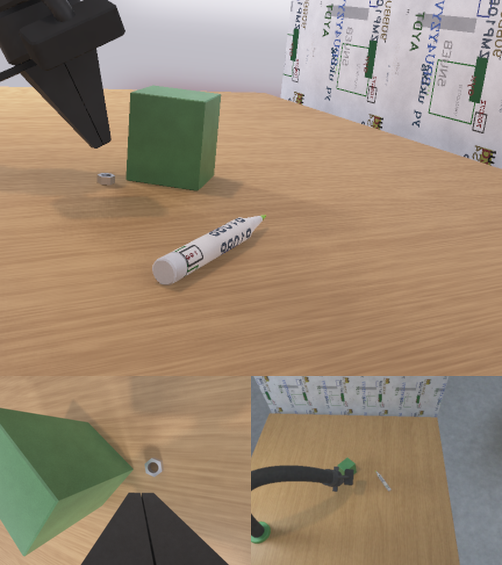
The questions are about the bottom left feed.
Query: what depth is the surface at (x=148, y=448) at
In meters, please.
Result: 0.115 meters
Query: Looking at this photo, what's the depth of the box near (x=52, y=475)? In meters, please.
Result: 0.065 meters
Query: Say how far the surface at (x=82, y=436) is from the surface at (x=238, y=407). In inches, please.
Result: 4.1 inches
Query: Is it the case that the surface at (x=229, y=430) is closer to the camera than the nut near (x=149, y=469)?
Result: Yes
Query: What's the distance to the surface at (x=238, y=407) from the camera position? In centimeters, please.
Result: 8.4 centimeters
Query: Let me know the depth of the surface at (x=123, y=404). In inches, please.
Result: 4.6 inches
